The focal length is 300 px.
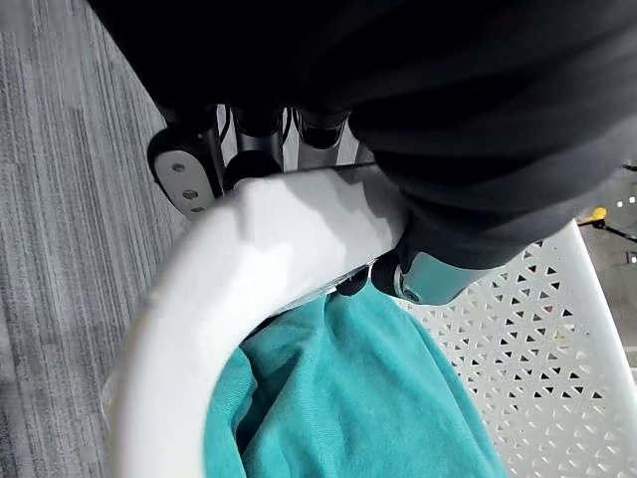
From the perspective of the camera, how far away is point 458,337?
25.7 centimetres

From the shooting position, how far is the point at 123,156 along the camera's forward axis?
56.2 centimetres

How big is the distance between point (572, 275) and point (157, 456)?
247 millimetres

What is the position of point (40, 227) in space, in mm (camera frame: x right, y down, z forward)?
(-454, -32, 480)

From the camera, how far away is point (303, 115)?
80 millimetres

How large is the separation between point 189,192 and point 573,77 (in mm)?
98

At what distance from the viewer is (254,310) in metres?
0.062

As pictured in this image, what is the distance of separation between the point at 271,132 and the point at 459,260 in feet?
0.227

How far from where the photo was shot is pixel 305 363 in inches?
3.79

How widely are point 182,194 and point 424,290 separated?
8.1cm

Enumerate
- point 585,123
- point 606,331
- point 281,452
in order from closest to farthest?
point 585,123
point 281,452
point 606,331

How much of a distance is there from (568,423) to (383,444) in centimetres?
21.6

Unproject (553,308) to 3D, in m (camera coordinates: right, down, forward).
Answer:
(0.162, 0.043, 0.215)

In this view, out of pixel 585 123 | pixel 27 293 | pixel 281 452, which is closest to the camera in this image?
pixel 585 123

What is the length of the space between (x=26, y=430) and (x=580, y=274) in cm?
67.0

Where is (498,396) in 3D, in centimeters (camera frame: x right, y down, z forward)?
(14.1, 12.2, 24.8)

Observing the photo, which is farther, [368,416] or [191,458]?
[368,416]

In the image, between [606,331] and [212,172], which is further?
[606,331]

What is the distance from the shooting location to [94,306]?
0.485 metres

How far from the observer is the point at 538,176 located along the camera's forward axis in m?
0.048

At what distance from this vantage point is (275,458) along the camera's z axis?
7.9 centimetres

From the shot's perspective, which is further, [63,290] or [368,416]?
[63,290]

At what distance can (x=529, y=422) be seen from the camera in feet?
0.778
